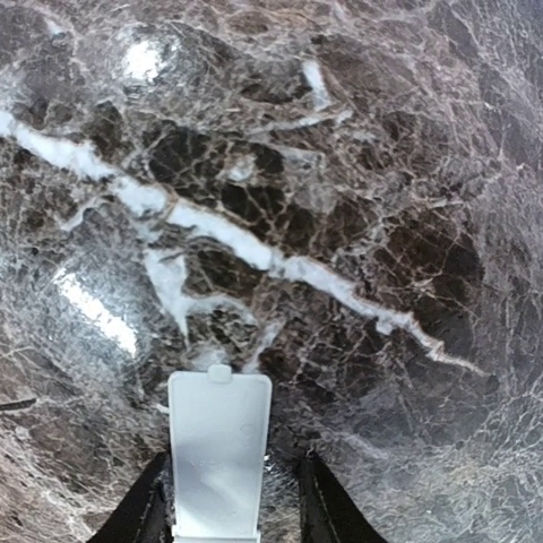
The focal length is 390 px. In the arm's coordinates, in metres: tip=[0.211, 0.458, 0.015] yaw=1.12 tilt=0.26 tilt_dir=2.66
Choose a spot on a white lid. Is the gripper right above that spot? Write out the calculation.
White lid: pixel (217, 407)
Going straight down, the gripper lands at: (235, 467)
Offset right in the image ~ -0.005 m
Offset up in the image ~ 0.019 m
Image right, in the arm's axes = (cos(yaw), sin(yaw)) = (cos(1.12), sin(1.12)) = (0.436, 0.900)
Image up, in the arm's axes = (-sin(yaw), cos(yaw)) = (-0.900, 0.436)
Move = offset right * image right + offset up * image up = -0.005 * (0.436, 0.900) + 0.019 * (-0.900, 0.436) = (-0.019, 0.004) m
Goal = tip + move = (0.211, 0.458) + (-0.019, 0.004) = (0.192, 0.462) m
Length of the move = sqrt((-0.019)**2 + 0.004**2) = 0.019 m
Lined up (within 0.02 m)? 0.019 < 0.02, so yes
